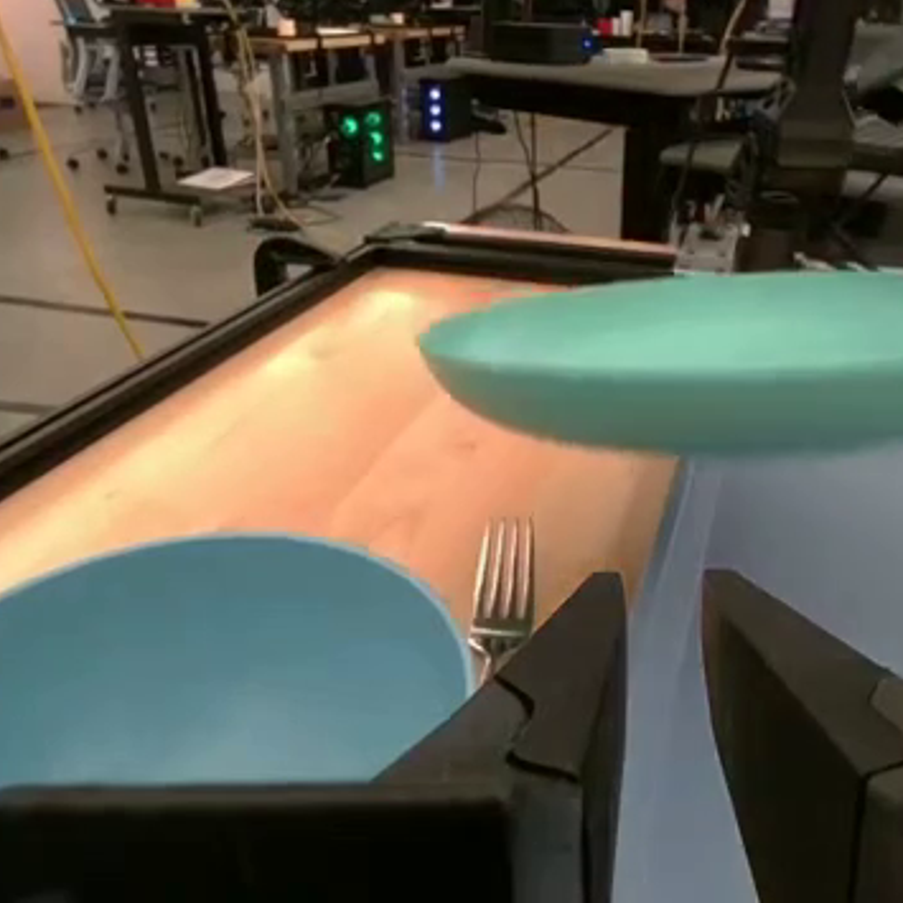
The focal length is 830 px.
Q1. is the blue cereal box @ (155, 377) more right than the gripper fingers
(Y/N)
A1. blue cereal box not visible

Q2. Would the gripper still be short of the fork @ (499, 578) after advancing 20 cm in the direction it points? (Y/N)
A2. Y

